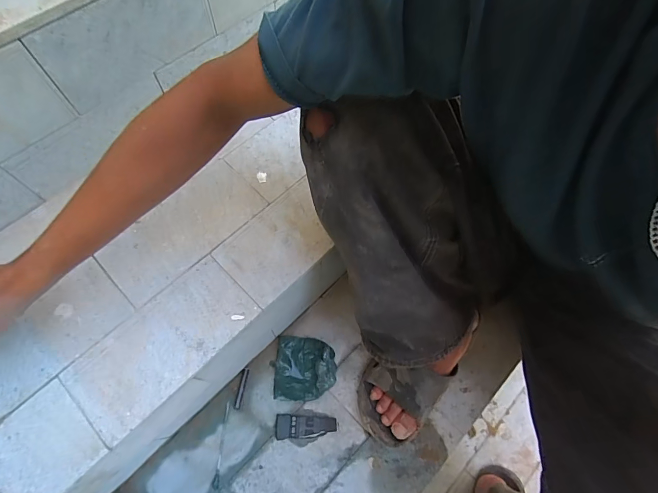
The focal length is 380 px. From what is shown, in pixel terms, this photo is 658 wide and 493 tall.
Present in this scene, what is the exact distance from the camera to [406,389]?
0.52 m

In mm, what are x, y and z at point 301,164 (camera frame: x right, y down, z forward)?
(-38, -113, 519)

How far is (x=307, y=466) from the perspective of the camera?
0.54m

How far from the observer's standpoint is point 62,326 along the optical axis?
418 millimetres

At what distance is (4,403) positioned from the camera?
1.266 feet

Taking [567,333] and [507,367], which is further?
[507,367]

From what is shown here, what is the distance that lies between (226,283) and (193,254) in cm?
5.7

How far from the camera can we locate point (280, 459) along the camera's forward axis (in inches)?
21.22

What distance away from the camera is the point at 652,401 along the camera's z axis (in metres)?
0.38

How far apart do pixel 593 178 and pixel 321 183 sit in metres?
0.19

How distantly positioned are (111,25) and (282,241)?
0.29 meters

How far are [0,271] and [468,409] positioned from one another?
60.0cm

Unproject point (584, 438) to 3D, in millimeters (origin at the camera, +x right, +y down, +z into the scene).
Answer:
(263, 198, 387)

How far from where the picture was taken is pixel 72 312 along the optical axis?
1.396ft

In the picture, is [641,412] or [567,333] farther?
[567,333]

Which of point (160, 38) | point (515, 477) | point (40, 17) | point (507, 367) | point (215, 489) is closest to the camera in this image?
point (40, 17)

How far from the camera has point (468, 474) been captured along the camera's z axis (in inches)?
28.60

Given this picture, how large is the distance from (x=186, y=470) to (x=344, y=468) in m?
0.23

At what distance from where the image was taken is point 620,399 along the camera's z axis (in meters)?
0.39

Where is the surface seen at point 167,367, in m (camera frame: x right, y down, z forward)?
(-0.174, 0.131, 0.406)

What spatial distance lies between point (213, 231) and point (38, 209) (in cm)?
22.4

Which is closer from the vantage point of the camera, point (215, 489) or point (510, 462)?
point (215, 489)

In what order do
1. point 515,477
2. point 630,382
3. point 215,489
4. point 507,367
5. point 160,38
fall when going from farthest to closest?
point 515,477 → point 507,367 → point 215,489 → point 160,38 → point 630,382
